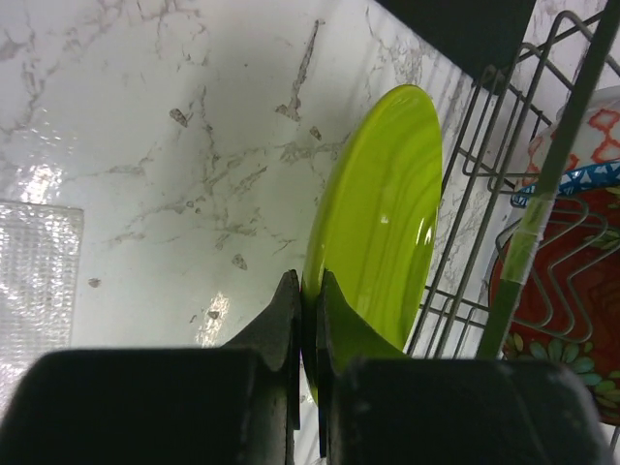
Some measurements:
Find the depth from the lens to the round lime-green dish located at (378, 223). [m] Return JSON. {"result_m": 0.195}
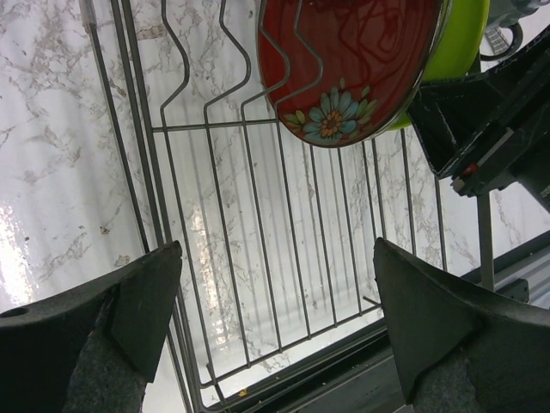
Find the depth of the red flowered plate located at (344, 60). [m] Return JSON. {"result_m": 0.225}
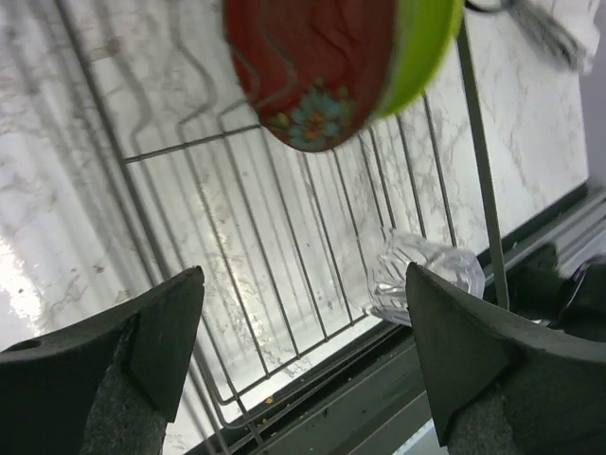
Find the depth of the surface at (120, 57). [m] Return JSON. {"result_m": 0.249}
